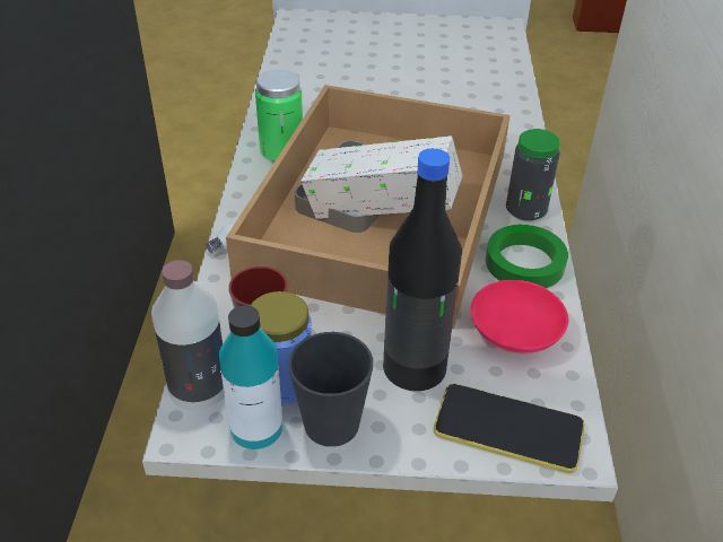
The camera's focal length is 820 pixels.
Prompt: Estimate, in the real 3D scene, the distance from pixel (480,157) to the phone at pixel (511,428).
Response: about 20.9 inches

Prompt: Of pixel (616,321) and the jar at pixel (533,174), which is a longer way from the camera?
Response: pixel (616,321)

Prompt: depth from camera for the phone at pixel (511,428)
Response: about 35.5 inches

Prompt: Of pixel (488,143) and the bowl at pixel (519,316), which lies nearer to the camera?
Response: the bowl at pixel (519,316)

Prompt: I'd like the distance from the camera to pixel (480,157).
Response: about 51.1 inches

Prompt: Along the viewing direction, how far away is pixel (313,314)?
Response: about 40.9 inches

